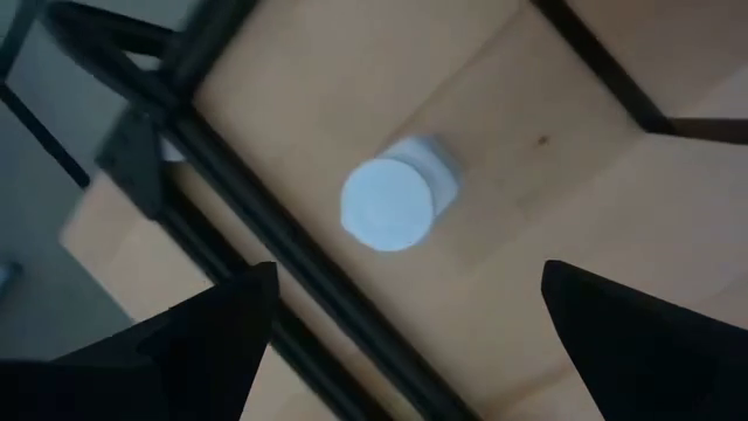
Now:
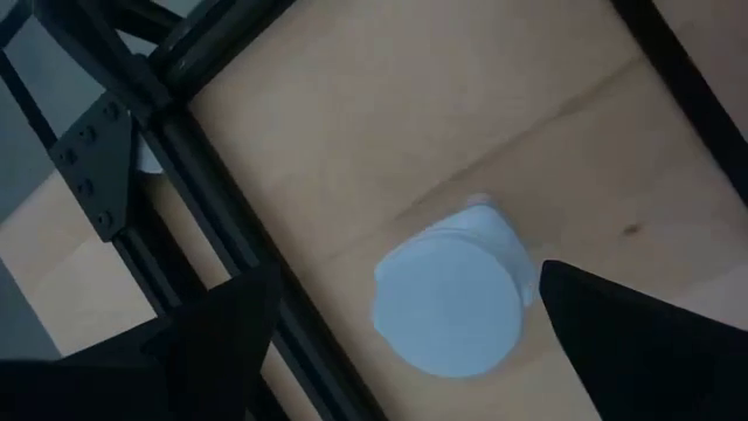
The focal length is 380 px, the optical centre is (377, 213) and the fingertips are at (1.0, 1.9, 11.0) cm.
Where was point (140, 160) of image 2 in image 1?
[164, 153]
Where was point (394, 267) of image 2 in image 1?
[350, 186]
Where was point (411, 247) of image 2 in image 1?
[363, 170]
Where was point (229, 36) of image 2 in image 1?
[213, 41]
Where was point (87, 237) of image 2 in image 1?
[136, 221]
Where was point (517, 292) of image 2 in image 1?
[428, 188]
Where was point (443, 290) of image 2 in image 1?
[383, 195]
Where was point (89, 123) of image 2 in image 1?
[121, 131]
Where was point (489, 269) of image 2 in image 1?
[409, 176]
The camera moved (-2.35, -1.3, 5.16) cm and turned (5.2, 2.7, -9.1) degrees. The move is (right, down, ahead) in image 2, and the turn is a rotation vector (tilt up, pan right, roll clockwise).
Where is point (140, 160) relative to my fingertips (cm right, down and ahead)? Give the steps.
Match in image 1: (164, 153)
Lens distortion: small
Corrected for the turn = (164, 153) rotated by (-5.2, -2.7, 9.1) degrees = (153, 152)
Parallax in x = 153 − 140 = 13 px
Pixels from centre = 153 − 377 = -224 px
Depth = (focal length × move right − pixels from centre × move ahead) ÷ parallax = (380 × (-2.35) − (-224) × 5.16) ÷ 13 = (-893 − (-1155.84)) ÷ 13 = 262.84 ÷ 13 = 20.2 cm
Right of the camera = (x − centre x) × depth ÷ focal length = (140 − 377) × 20.2 ÷ 380 = -12.6 cm
Down from the camera = (y − centre y) × depth ÷ focal length = (160 − 213) × 20.2 ÷ 380 = -2.8 cm
Offset = (right, down, depth) − fingertips = (-12.6, -2.8, 20.2) − (1.0, 1.9, 11.0) = (-13.6, -4.7, 9.2) cm
Would the fingertips close on that exact spot? no
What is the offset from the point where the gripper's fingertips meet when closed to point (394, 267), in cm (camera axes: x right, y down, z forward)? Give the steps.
Match in image 1: (350, 186)
Lens distortion: small
Corrected for the turn = (350, 186) rotated by (-5.2, -2.7, 9.1) degrees = (334, 215)
Parallax in x = 334 − 394 = -60 px
Pixels from centre = 334 − 377 = -43 px
Depth = (focal length × move right − pixels from centre × move ahead) ÷ parallax = (380 × (-2.35) − (-43) × 5.16) ÷ (-60) = (-893 − (-221.88)) ÷ (-60) = -671.12 ÷ (-60) = 11.2 cm
Right of the camera = (x − centre x) × depth ÷ focal length = (394 − 377) × 11.2 ÷ 380 = 0.5 cm
Down from the camera = (y − centre y) × depth ÷ focal length = (267 − 213) × 11.2 ÷ 380 = 1.6 cm
Offset = (right, down, depth) − fingertips = (0.5, 1.6, 11.2) − (1.0, 1.9, 11.0) = (-0.5, -0.3, 0.2) cm
Would the fingertips close on that exact spot? yes
